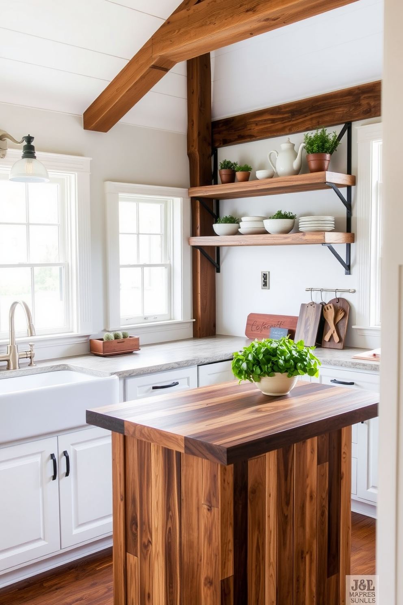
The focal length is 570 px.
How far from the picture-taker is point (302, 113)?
3.89 metres

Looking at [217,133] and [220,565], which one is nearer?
[220,565]

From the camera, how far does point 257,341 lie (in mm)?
2246

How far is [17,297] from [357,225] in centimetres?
219

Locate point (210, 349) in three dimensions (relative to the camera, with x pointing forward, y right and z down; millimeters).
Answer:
(3941, 63, 322)

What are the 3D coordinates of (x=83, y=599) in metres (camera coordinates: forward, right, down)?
(2.62, -0.54, 1.36)

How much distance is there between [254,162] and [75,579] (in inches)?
117

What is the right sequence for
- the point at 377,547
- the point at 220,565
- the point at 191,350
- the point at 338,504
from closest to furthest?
the point at 377,547, the point at 220,565, the point at 338,504, the point at 191,350

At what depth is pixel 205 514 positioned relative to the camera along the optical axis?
70.1 inches

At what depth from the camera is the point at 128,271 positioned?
4.18m

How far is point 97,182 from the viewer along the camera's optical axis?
382cm

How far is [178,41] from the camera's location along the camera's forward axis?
319cm

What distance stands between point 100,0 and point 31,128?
0.83 meters

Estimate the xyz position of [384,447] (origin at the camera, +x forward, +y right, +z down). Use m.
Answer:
(0.79, 0.25, 0.20)

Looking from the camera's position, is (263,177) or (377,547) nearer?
(377,547)

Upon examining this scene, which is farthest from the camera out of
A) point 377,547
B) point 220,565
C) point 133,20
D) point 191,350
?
point 191,350

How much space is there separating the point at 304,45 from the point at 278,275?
1551 mm

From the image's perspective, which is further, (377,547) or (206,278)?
(206,278)

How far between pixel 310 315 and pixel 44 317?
175cm

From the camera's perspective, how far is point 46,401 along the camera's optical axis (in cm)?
280

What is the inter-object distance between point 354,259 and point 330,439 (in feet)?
6.05

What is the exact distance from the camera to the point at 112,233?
154 inches

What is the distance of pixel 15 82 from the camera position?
10.9 ft
